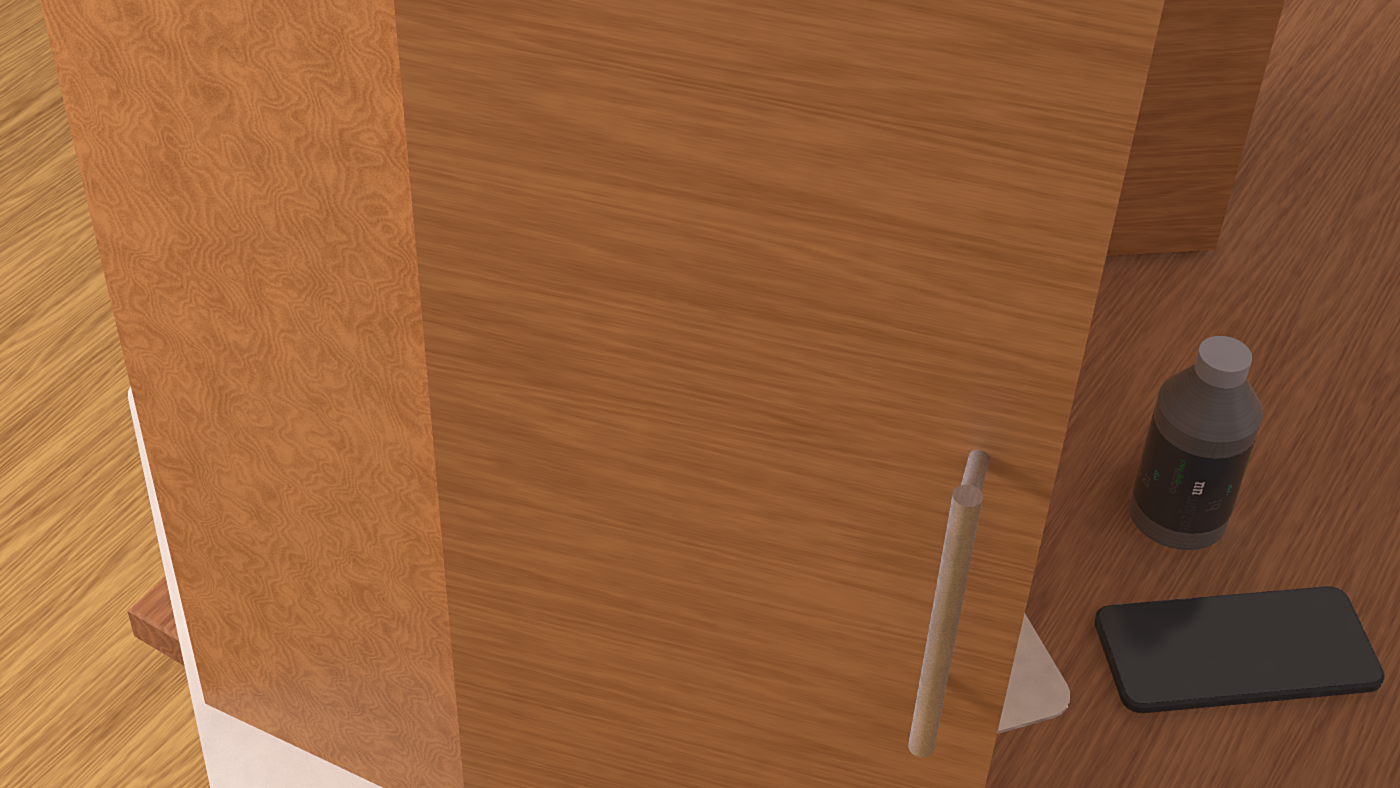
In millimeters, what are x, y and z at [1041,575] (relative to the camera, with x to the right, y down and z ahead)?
(204, 108, 1191)

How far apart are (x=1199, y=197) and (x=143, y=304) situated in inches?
30.27

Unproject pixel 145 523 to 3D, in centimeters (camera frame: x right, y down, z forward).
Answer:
(-64.1, 15.0, 230.4)

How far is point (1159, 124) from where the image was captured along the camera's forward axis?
1318 mm

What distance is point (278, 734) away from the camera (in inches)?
42.68

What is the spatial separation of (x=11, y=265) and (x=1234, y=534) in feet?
6.164

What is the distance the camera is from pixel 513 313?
76.4 cm

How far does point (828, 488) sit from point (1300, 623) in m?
0.493

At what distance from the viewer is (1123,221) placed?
1375 millimetres

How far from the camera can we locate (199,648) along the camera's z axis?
1.064 m

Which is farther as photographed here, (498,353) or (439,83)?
(498,353)

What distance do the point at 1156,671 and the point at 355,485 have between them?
19.31 inches

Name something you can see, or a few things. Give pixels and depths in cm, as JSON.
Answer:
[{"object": "phone", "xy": [1237, 649], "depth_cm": 114.5}]

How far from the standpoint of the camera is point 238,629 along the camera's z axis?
1.030 meters

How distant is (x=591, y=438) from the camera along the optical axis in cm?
80.0

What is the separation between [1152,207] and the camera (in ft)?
4.491

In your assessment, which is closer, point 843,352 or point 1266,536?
point 843,352

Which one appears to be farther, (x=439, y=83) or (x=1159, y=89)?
(x=1159, y=89)
